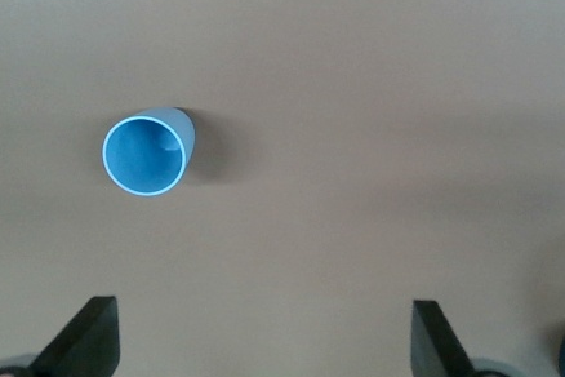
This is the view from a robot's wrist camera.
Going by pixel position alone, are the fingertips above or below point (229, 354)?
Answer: Above.
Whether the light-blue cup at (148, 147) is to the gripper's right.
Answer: No.
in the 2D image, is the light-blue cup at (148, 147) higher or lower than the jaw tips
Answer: Higher.
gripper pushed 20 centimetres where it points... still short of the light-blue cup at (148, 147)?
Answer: Yes.
